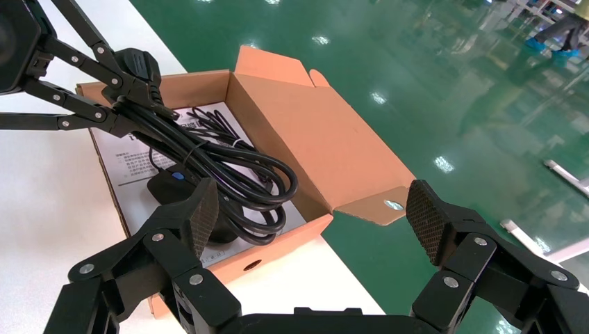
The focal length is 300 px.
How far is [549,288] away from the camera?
8.0 cm

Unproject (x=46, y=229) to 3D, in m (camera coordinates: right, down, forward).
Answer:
(-0.226, 0.053, 0.272)

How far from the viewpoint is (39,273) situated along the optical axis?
0.250 m

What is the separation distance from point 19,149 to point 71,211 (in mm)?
92

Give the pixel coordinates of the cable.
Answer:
[228,170]

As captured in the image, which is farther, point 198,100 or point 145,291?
point 198,100

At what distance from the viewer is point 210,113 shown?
0.411m

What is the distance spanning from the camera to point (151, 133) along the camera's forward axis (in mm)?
232

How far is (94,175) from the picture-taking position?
318mm

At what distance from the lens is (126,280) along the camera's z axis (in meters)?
0.089

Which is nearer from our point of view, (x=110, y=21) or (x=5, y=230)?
(x=5, y=230)

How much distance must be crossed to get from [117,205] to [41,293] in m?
0.091

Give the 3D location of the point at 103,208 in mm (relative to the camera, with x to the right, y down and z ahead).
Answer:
(-193, 38, 302)

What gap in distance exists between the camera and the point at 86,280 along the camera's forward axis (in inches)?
3.18

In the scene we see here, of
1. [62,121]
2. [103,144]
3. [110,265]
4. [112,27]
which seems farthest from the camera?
[112,27]

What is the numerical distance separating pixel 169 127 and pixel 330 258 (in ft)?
0.760

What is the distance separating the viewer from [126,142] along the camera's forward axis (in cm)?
35.1
